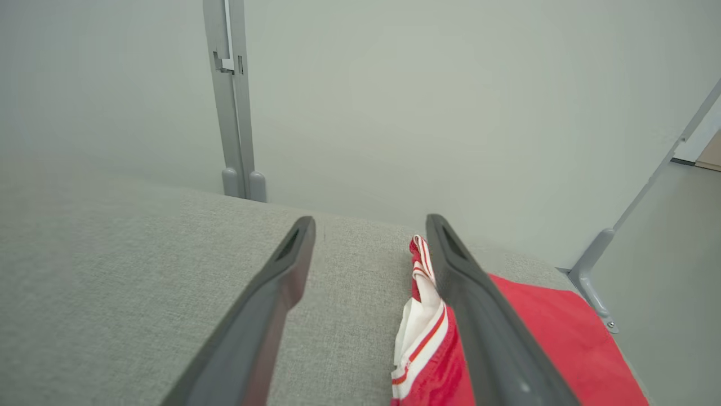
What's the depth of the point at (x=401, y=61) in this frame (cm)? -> Maybe 55.0cm.
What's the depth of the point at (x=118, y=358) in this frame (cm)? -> Maybe 18.9cm.
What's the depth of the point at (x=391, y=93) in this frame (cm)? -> Maybe 58.3cm.
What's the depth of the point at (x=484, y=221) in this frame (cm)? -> Maybe 73.6cm.
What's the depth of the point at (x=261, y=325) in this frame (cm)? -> Maybe 6.7cm.
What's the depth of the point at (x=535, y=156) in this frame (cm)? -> Maybe 63.5cm.
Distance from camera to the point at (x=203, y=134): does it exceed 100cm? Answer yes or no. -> No
